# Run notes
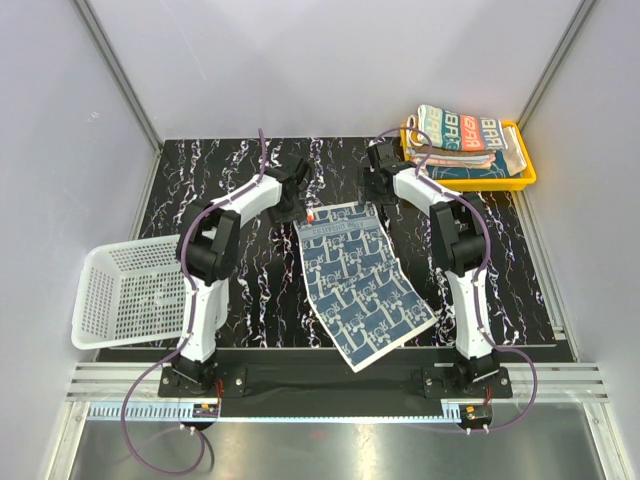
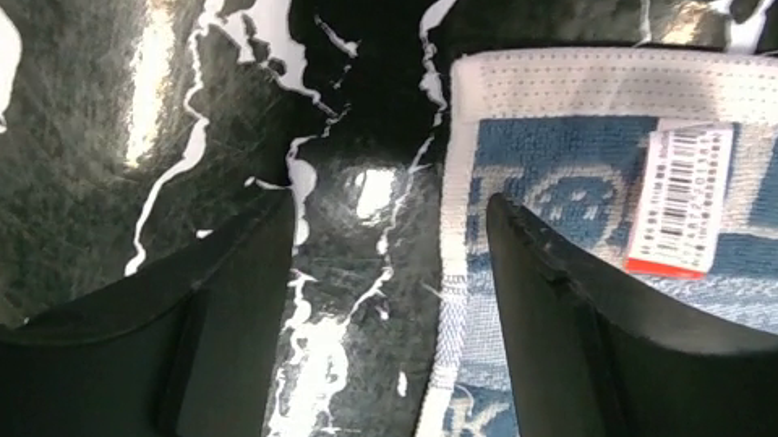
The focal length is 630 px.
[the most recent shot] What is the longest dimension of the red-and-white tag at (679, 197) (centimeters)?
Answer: 3.6 centimeters
